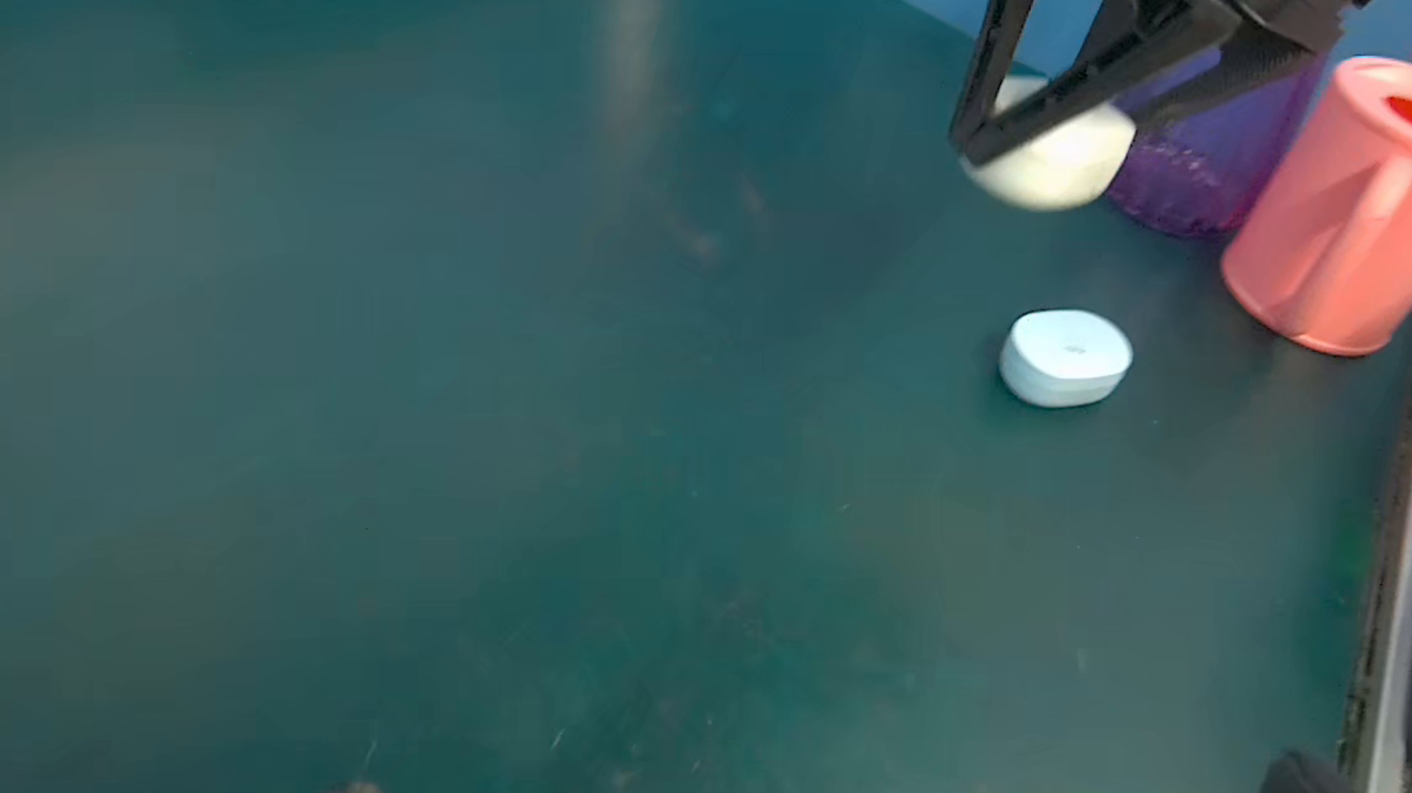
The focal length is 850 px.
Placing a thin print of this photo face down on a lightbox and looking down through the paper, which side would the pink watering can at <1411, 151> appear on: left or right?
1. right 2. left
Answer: 2.
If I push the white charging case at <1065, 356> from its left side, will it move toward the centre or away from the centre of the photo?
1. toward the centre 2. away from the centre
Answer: 2.
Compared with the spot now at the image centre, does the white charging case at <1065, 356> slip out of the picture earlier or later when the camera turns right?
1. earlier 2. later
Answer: 2.
